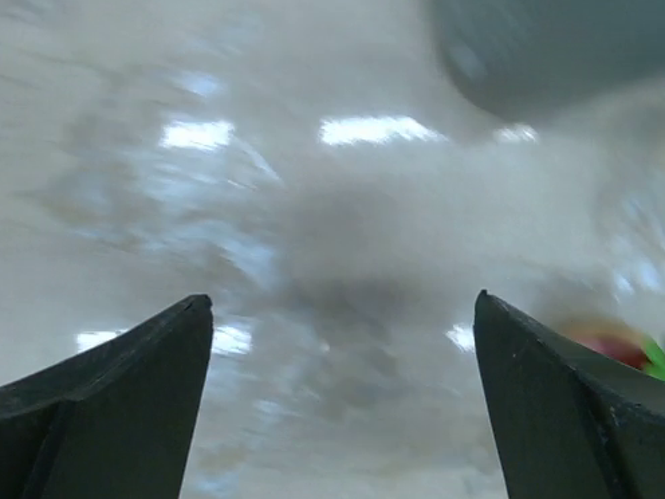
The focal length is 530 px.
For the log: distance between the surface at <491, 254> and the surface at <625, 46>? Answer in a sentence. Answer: The surface at <491, 254> and the surface at <625, 46> are 9.4 cm apart.
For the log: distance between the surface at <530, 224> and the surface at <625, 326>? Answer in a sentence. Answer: The surface at <530, 224> and the surface at <625, 326> are 5.8 cm apart.
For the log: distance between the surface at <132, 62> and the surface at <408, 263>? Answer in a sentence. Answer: The surface at <132, 62> and the surface at <408, 263> are 13.6 cm apart.
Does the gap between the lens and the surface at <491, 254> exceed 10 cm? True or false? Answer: true
